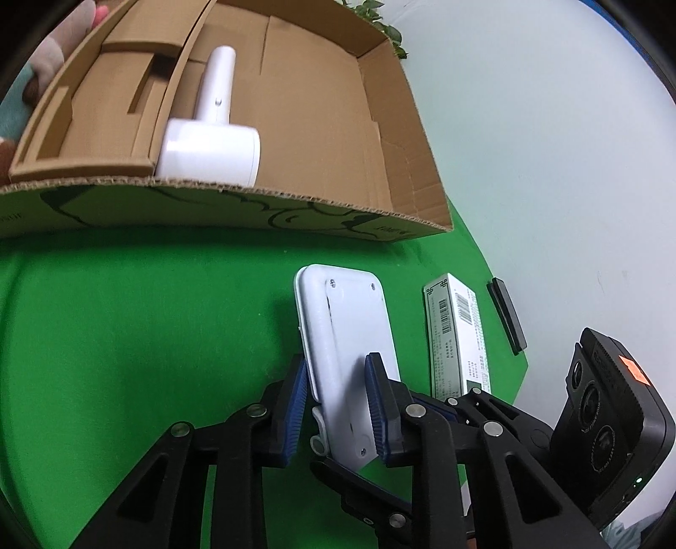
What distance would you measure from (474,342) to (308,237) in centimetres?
18.2

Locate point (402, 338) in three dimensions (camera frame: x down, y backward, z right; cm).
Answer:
(3.9, -21.7, 5.6)

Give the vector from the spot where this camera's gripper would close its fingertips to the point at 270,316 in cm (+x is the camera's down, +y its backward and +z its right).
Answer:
(-2.1, -1.8, -3.9)

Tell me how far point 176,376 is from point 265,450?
68mm

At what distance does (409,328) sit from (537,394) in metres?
0.51

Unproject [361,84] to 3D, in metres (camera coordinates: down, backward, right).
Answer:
(-0.290, -0.275, 0.035)

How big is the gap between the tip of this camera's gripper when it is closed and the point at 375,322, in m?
0.03

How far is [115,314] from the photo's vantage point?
0.09 m

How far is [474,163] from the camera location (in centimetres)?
53.4

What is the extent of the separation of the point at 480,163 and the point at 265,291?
2.091 ft

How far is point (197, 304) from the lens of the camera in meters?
0.12

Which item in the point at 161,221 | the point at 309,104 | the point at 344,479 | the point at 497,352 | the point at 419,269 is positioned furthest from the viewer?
the point at 497,352

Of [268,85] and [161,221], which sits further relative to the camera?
[268,85]

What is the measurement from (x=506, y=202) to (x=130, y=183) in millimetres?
661

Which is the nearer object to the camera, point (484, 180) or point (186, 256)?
point (186, 256)

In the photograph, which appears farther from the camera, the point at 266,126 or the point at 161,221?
the point at 266,126

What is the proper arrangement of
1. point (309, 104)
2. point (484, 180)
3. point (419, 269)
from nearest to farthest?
1. point (309, 104)
2. point (419, 269)
3. point (484, 180)

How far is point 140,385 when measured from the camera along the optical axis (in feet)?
0.29

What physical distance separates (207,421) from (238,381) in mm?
27

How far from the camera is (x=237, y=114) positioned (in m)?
0.16

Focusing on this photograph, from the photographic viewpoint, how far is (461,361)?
7.80 inches

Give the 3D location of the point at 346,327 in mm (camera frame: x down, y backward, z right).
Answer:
(18, -130, 5)

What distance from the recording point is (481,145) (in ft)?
1.67

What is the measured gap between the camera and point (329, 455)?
0.351 feet

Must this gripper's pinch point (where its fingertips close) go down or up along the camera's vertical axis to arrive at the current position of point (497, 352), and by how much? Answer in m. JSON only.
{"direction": "down", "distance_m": 0.063}

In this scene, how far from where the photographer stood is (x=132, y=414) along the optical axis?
0.263 ft

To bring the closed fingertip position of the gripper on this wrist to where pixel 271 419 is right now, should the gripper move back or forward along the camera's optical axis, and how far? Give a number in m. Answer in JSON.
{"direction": "back", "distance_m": 0.055}
